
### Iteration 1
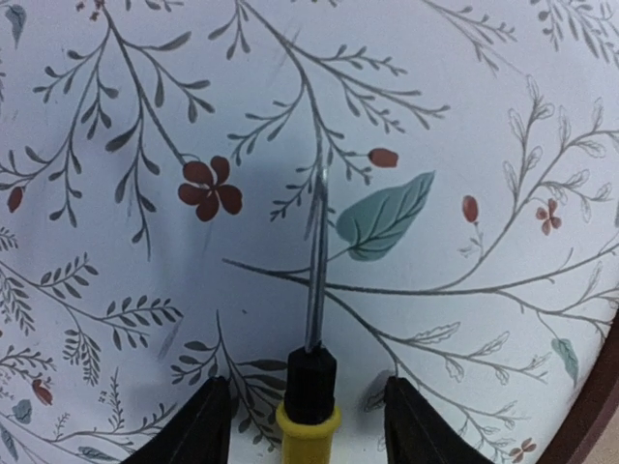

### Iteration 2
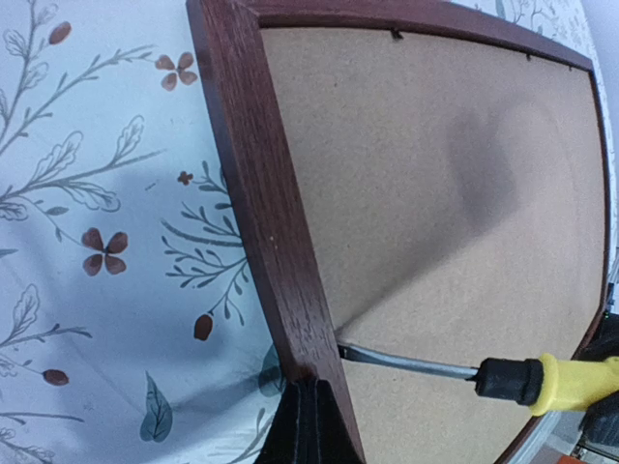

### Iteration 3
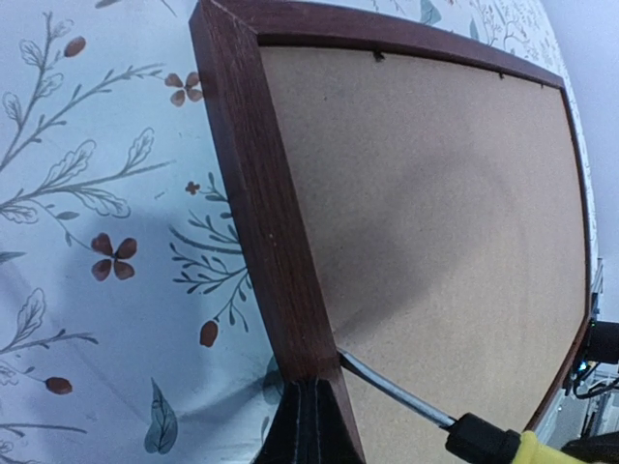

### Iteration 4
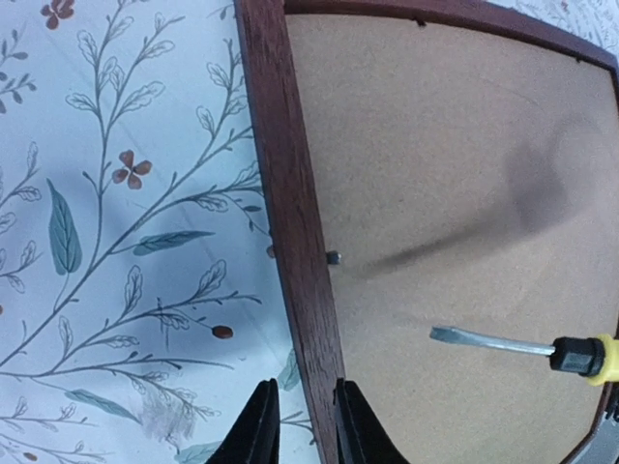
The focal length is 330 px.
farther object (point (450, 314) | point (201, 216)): Point (450, 314).
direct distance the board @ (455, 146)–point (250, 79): 91mm.
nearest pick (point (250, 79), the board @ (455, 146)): Point (250, 79).
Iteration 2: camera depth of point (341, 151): 104mm.
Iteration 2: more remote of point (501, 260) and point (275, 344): Point (501, 260).
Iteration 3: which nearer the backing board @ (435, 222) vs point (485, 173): The backing board @ (435, 222).
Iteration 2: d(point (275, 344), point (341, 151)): 66mm.
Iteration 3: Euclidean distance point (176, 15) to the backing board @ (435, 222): 132mm.
